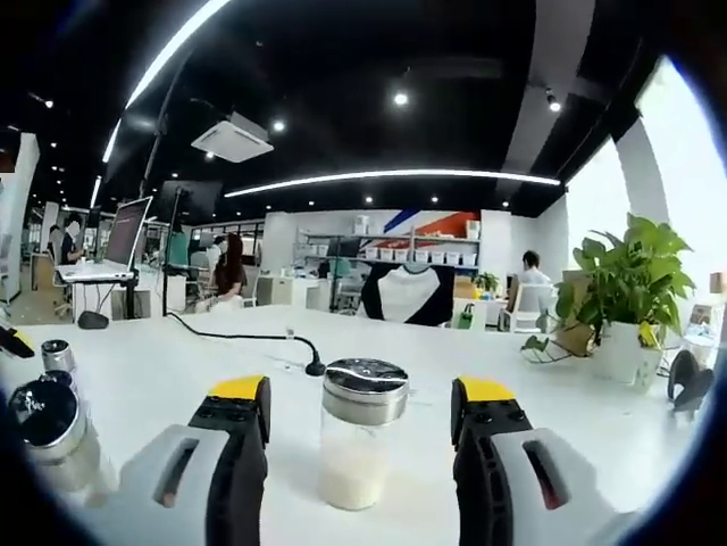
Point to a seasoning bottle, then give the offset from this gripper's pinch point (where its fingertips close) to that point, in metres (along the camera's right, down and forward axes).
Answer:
(361, 449), offset (-0.011, 0.051, -0.012)

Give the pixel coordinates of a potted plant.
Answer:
[631, 296]

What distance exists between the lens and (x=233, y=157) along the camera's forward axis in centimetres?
289.4

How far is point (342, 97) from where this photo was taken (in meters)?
2.29

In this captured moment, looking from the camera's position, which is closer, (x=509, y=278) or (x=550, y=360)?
(x=550, y=360)

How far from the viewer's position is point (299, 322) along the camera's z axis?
2.563ft

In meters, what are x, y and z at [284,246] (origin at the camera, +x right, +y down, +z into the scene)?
(-1.798, -0.617, 5.466)

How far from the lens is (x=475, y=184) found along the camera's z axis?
4179 mm

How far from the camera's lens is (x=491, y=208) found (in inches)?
174.70

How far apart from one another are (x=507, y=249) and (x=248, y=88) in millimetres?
5063

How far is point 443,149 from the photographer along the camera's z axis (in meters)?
3.18

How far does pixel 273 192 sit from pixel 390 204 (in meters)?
2.74

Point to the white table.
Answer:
(148, 369)

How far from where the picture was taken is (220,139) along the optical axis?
7.728 ft

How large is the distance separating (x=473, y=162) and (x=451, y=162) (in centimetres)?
37.1

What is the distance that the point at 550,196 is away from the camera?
10.441ft

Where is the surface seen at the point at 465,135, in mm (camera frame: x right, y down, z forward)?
(1446, -1889, 2717)

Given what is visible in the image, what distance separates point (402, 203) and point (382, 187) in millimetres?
666

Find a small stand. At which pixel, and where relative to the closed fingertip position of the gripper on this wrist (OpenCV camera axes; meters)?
[307,366], offset (-0.104, 0.108, 0.259)

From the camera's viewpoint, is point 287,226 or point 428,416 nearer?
point 428,416

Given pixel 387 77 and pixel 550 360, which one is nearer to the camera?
pixel 550 360
